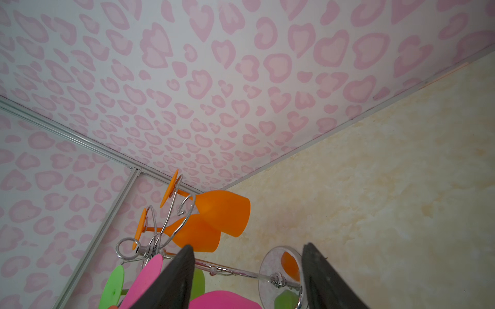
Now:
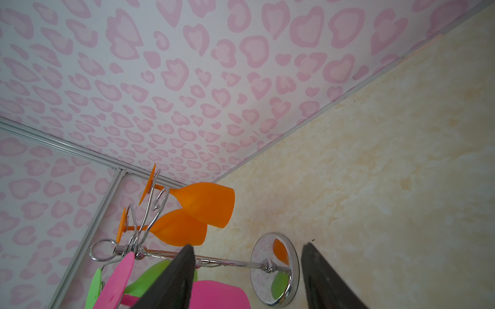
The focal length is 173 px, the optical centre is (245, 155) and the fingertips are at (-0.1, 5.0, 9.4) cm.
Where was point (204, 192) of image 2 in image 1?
[222, 200]
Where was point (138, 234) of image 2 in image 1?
[159, 236]
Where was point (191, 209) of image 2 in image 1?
[208, 215]
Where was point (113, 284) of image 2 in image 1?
[141, 283]
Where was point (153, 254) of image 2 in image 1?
[171, 257]
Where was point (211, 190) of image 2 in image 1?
[229, 199]
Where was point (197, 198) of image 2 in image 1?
[214, 205]
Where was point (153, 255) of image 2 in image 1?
[171, 258]
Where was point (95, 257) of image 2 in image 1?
[120, 254]
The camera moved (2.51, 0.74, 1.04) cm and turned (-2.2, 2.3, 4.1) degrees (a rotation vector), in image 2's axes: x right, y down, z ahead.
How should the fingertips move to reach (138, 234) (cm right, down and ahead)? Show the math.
In image 1: (159, 236)
Lens distortion: small
With the camera's turn undone = (159, 236) rotated by (2.2, -2.3, -4.1) degrees = (158, 236)
Parallax in x = 158 - 138 = 20 px
Pixels from centre = 158 - 245 = -87 px
Depth = (focal length * move right - pixels from centre * move ahead) / parallax = (173 * 2.51 - (-87) * 1.04) / 20 = (434.23 - (-90.48)) / 20 = 524.71 / 20 = 26.2 cm
Right of the camera: about -16.3 cm
Down from the camera: about 11.2 cm
From the fingertips = (right, down, depth) - fingertips = (-16.3, 11.2, 26.2) - (-0.1, 5.0, 9.4) = (-16.2, 6.2, 16.8) cm
Would the fingertips close on that exact spot? no
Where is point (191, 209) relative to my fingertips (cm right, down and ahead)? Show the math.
In image 1: (208, 215)
Lens distortion: small
With the camera's turn undone = (208, 215) rotated by (2.2, -2.3, -4.1) degrees = (205, 211)
Parallax in x = 205 - 191 = 14 px
Pixels from centre = 205 - 245 = -40 px
Depth = (focal length * move right - pixels from centre * move ahead) / parallax = (173 * 2.51 - (-40) * 1.04) / 14 = (434.23 - (-41.6)) / 14 = 475.83 / 14 = 34.0 cm
Right of the camera: about -10.6 cm
Down from the camera: about 9.9 cm
From the fingertips = (right, down, depth) - fingertips = (-10.6, 9.9, 34.0) - (-0.1, 5.0, 9.4) = (-10.5, 4.9, 24.6) cm
Would the fingertips close on that exact spot? no
